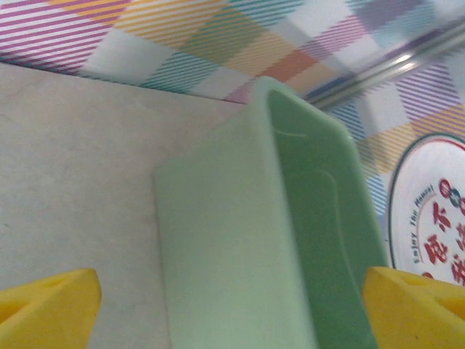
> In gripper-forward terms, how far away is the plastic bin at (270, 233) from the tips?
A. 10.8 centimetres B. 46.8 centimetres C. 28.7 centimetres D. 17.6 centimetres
A
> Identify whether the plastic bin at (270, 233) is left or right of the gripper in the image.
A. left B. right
B
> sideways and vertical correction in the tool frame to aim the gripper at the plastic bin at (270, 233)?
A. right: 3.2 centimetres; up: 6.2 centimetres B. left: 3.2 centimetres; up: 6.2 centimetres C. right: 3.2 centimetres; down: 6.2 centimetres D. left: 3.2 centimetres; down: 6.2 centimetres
C
